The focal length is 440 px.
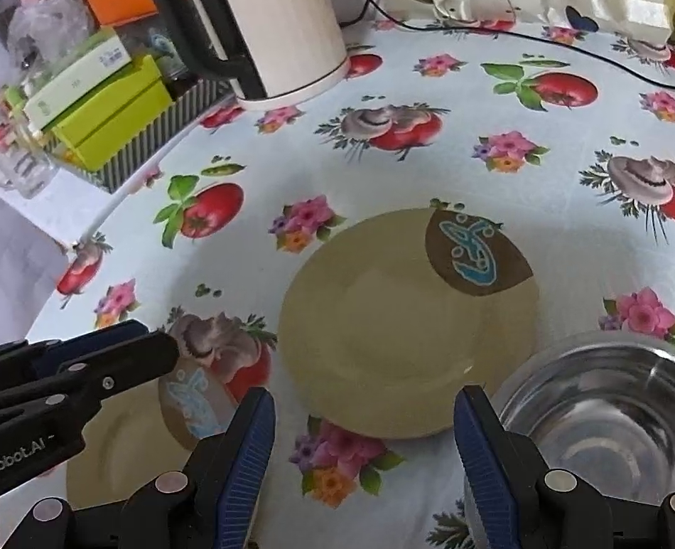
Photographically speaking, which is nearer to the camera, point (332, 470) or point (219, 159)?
point (332, 470)

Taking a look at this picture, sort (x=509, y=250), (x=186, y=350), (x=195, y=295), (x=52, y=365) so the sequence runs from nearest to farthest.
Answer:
(x=52, y=365), (x=509, y=250), (x=186, y=350), (x=195, y=295)

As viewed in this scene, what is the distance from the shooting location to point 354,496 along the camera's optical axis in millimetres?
202

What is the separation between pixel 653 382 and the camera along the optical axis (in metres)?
0.158

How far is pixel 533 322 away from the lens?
207mm

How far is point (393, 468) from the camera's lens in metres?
0.205

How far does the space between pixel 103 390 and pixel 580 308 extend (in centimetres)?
24.2

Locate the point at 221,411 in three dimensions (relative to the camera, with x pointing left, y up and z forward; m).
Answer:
(0.063, -0.073, 0.221)

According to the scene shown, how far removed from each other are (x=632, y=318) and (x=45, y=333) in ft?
1.587

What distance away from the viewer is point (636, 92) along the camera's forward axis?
0.322 meters

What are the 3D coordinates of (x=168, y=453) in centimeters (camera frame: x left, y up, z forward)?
(10.6, -11.0, 24.0)

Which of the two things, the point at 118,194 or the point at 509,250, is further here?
the point at 118,194

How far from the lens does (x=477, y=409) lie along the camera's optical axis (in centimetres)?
10.1

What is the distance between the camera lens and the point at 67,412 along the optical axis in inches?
4.25

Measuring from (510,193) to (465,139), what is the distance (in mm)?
76

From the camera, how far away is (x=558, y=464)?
0.583 ft

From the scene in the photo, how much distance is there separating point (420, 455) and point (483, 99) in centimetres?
31.8

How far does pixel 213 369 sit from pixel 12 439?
0.616ft

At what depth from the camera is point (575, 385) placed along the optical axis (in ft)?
0.576

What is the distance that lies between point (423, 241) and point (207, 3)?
0.328m

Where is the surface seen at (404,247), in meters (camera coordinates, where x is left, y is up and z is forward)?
(-0.042, 0.017, 0.273)

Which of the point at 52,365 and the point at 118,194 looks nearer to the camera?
the point at 52,365

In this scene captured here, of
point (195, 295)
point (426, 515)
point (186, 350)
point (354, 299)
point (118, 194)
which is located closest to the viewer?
point (426, 515)
